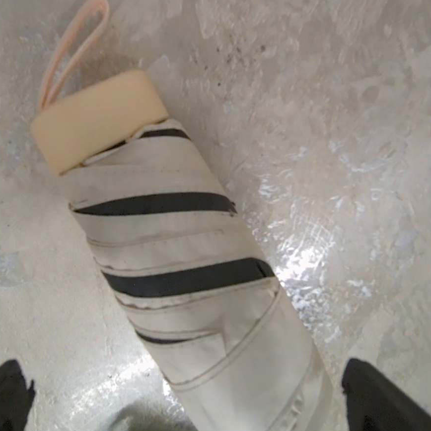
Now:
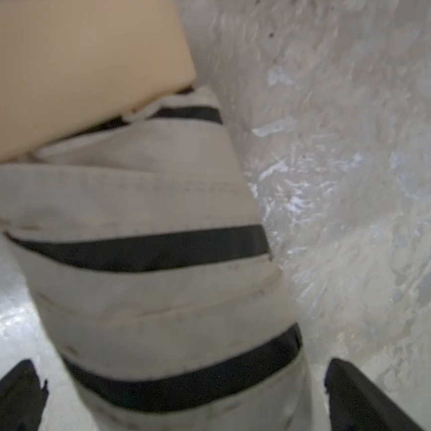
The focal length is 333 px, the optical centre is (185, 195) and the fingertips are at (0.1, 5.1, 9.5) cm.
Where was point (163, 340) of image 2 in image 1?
[157, 253]
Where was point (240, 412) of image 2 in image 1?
[212, 301]
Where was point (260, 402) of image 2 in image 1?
[226, 298]
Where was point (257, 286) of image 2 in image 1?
[217, 227]
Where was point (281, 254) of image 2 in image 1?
[264, 229]
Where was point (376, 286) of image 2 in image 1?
[353, 248]
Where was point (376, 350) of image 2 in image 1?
[374, 307]
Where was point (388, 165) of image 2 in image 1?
[329, 150]
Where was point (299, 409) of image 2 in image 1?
[266, 315]
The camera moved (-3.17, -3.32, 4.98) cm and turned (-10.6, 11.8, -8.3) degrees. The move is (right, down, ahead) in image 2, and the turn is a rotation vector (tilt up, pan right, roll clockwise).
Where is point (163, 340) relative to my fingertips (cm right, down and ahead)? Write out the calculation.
Match in image 1: (157, 253)
Lens distortion: small
With the camera's turn undone = (157, 253) rotated by (10.6, -11.8, 8.3) degrees = (83, 182)
Disparity in y = 182 - 340 = -158 px
Pixels from centre = 182 - 195 = -13 px
Depth = (focal length * move down - pixels from centre * move ahead) / disparity = (333 * (-3.32) - (-13) * 4.98) / (-158) = (-1105.56 - (-64.74)) / (-158) = -1040.82 / (-158) = 6.6 cm
Right of the camera: about -0.4 cm
Down from the camera: about 2.7 cm
Offset = (right, down, depth) - fingertips = (-0.4, 2.7, 6.6) - (0.1, 5.1, 9.5) = (-0.5, -2.4, -2.9) cm
Would closing now pinch that exact spot? no
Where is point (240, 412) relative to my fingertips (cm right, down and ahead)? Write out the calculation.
Match in image 1: (212, 301)
Lens distortion: small
With the camera's turn undone = (212, 301) rotated by (10.6, -11.8, 8.3) degrees = (133, 235)
Disparity in y = 235 - 412 = -177 px
Pixels from centre = 235 - 195 = 40 px
Depth = (focal length * move down - pixels from centre * move ahead) / disparity = (333 * (-3.32) - 40 * 4.98) / (-177) = (-1105.56 - 199.2) / (-177) = -1304.76 / (-177) = 7.4 cm
Right of the camera: about 1.2 cm
Down from the camera: about 4.5 cm
Offset = (right, down, depth) - fingertips = (1.2, 4.5, 7.4) - (0.1, 5.1, 9.5) = (1.1, -0.6, -2.1) cm
Would closing now pinch that exact spot? maybe
